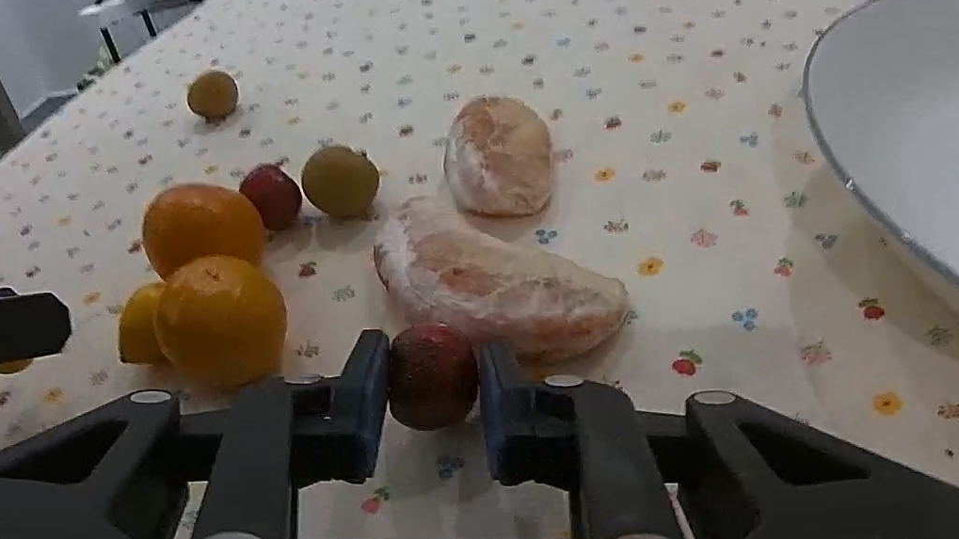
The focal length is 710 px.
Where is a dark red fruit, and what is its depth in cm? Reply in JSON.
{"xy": [432, 366], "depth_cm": 12.9}
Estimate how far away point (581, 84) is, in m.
0.300
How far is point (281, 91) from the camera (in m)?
0.373
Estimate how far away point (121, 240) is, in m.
0.284
